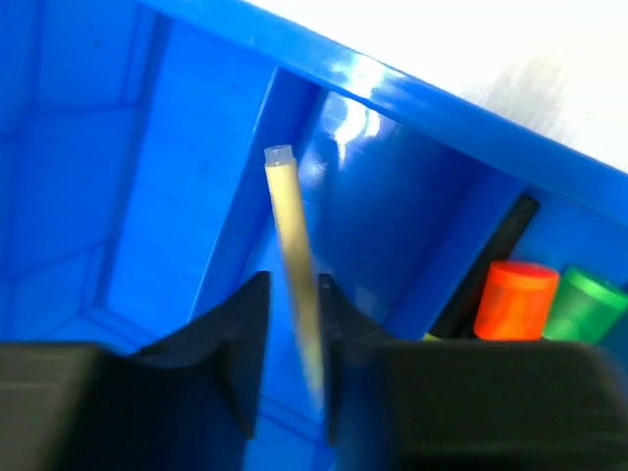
Q1. how far away is the blue tray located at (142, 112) from the camera in this shot
Use millimeters. Answer in a sentence.
A1. Measured from the camera, the blue tray is 196 mm away.

Q2. Do you need to move left to be aligned with the blue tray? Answer yes or no.
A2. Yes

